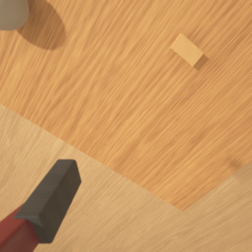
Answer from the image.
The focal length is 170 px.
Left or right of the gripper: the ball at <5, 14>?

left

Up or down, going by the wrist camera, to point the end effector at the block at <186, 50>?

up

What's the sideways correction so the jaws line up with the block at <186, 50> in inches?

right: 1.6

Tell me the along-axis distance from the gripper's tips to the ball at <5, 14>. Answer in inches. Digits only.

6.9

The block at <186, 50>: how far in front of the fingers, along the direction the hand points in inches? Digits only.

8.3

